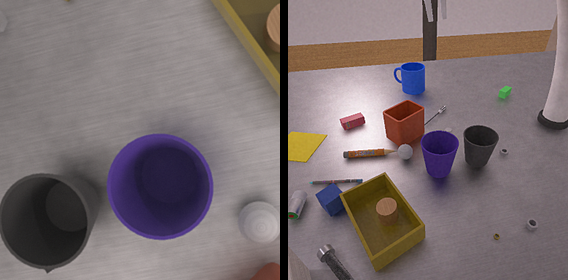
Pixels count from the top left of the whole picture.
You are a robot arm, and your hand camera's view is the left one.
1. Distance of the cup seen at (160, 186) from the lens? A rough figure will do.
It's roughly 46 centimetres from the lens.
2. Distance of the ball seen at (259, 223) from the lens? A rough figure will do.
It's roughly 41 centimetres from the lens.
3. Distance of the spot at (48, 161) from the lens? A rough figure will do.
It's roughly 48 centimetres from the lens.
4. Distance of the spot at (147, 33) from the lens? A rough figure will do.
It's roughly 46 centimetres from the lens.
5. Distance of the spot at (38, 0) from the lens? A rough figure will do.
It's roughly 47 centimetres from the lens.
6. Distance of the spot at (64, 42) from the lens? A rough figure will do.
It's roughly 47 centimetres from the lens.
